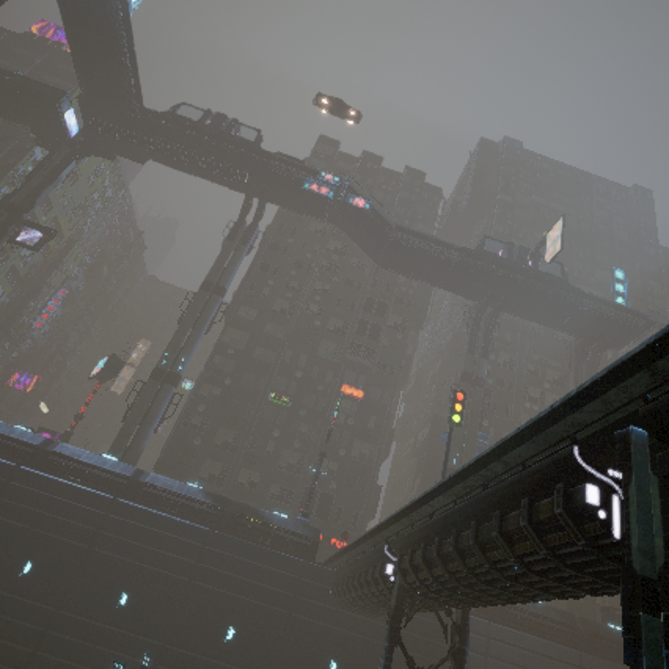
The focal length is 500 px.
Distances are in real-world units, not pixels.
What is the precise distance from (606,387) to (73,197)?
254 ft

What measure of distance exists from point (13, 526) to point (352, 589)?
763 inches

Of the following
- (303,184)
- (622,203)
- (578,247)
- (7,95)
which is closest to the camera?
(303,184)

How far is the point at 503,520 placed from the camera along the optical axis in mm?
11782

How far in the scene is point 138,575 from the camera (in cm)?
2928

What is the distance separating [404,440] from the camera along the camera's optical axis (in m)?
69.2

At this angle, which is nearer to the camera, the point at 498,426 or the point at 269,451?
the point at 269,451

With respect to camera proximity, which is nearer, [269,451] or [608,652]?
[608,652]

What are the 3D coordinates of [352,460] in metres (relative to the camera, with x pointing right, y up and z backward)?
(1.73, -11.46, -46.40)

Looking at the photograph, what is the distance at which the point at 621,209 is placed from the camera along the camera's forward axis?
236ft

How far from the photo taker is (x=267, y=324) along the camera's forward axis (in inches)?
2039

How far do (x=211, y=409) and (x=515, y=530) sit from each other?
3674 centimetres

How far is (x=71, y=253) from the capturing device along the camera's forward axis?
73.1 meters

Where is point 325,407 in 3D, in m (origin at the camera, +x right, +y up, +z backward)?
(-0.74, -6.89, -48.43)

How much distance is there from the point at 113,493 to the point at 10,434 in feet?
24.5

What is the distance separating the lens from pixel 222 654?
28375 mm

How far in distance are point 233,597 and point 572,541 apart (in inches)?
979

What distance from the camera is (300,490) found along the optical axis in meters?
44.3

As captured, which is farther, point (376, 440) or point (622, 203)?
point (622, 203)

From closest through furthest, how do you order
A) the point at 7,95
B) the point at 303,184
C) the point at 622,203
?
the point at 303,184
the point at 7,95
the point at 622,203

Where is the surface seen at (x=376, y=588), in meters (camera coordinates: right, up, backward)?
(1.80, -10.69, -21.68)

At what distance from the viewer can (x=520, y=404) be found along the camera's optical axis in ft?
170

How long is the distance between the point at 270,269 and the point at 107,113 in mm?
20473
